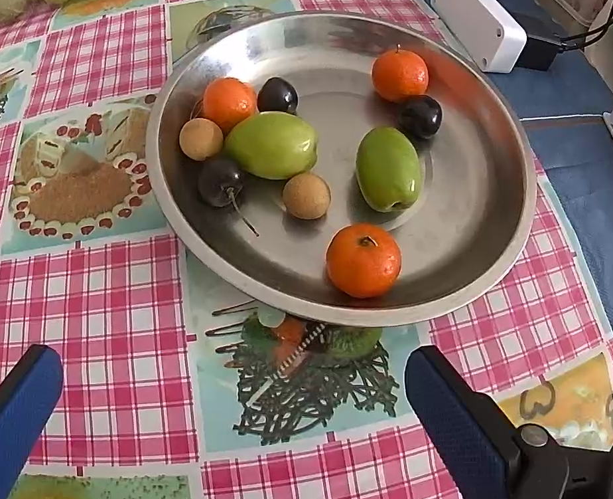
Say which is nearer to the lens: the point at (162, 64) or the point at (495, 119). -> The closer one is the point at (495, 119).
Range to the point at (532, 18)? In inches, please. No need to be exact. -> It's 12 inches away.
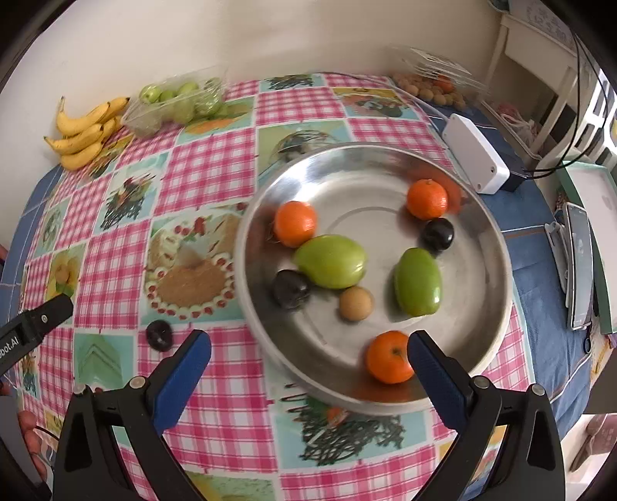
Say which is nearer to the lens: the point at (334, 180) or the point at (245, 243). -> The closer one is the point at (245, 243).
Range to the point at (444, 318)? In inches, please. No need to be exact. -> It's 7 inches away.
